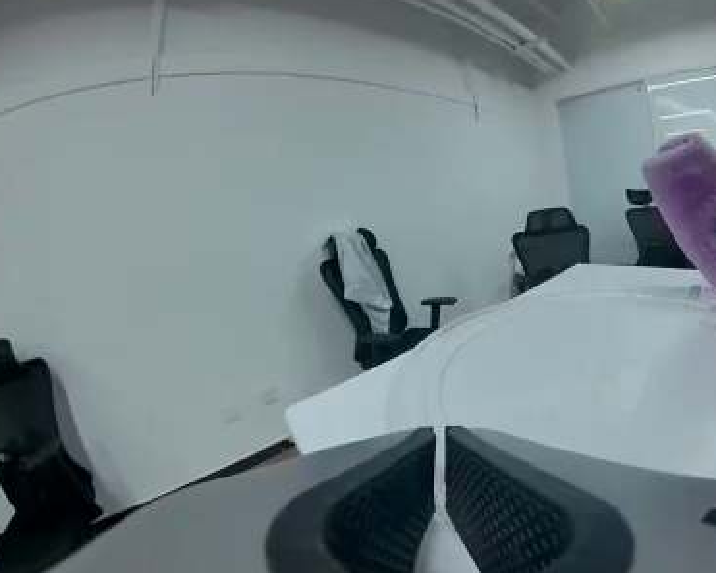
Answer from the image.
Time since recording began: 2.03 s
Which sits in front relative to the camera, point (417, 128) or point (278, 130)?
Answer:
The closer one is point (278, 130).
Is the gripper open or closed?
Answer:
Almost fully closed
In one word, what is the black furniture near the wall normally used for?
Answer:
Sitting
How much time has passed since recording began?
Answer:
2.03 seconds
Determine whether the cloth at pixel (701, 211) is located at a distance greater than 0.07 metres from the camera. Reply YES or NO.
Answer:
YES
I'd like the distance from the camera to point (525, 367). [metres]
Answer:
It's about 0.14 metres away.
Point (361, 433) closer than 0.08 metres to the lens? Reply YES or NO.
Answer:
NO
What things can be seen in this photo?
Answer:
Black office chairs, a pale cloth draped over one of them, a white table with a clear round plate, a fuzzy purple object, and glass panels are in view.
